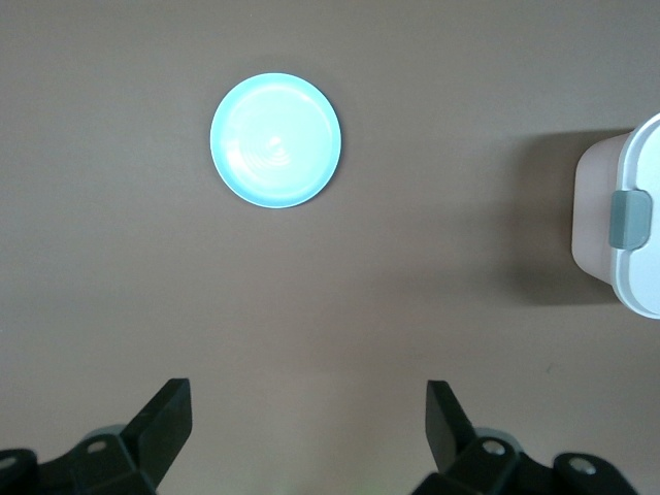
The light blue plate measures 184 mm across.
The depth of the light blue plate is 572 mm.
